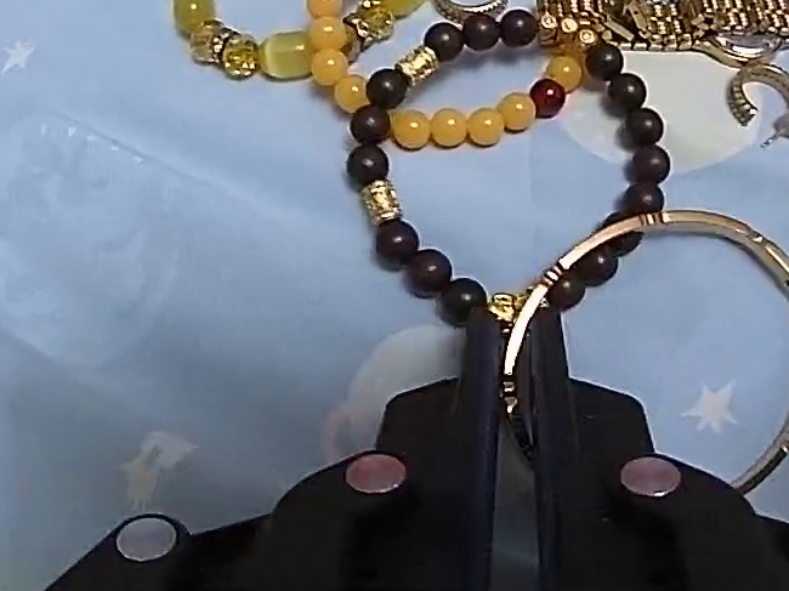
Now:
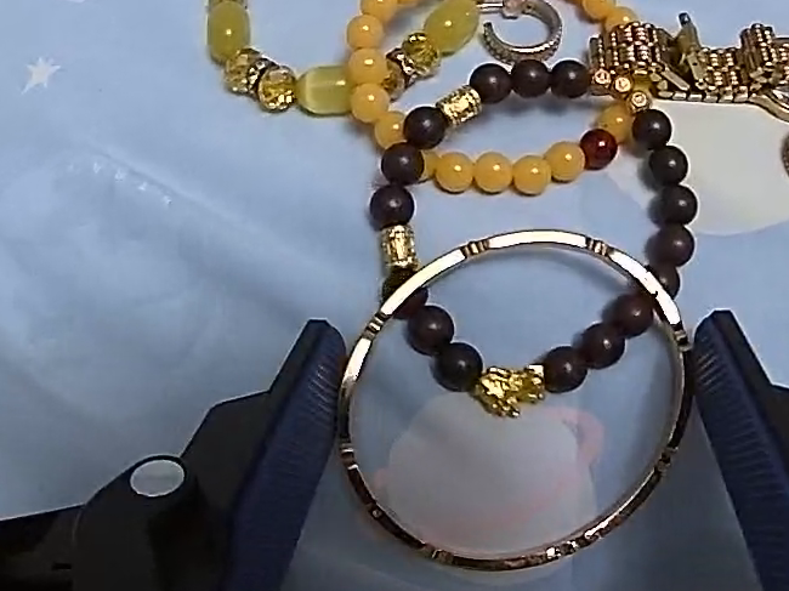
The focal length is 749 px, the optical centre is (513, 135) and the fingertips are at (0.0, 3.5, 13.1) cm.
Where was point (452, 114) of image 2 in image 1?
[410, 73]
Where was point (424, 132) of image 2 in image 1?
[386, 94]
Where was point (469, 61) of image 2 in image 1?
[422, 22]
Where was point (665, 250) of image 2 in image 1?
[644, 170]
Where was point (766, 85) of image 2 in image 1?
[709, 32]
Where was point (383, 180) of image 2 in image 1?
[355, 142]
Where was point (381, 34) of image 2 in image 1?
[339, 3]
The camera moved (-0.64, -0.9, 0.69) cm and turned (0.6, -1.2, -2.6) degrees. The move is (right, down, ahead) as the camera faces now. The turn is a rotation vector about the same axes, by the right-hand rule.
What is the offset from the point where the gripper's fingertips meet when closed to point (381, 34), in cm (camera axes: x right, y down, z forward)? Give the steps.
In image 1: (339, 3)
Lens distortion: too large to triangulate
Depth ≈ 14.8 cm
Right of the camera = (x - centre x) × depth / focal length = (381 - 513) × 14.8 / 749 = -2.6 cm
Down from the camera = (y - centre y) × depth / focal length = (34 - 135) × 14.8 / 749 = -2.0 cm
From the fingertips = (right, down, depth) - fingertips = (-2.6, -2.0, 14.8) - (0.0, 3.5, 13.1) = (-2.6, -5.5, 1.7) cm
If I closed now, would that point be between the fingertips? no
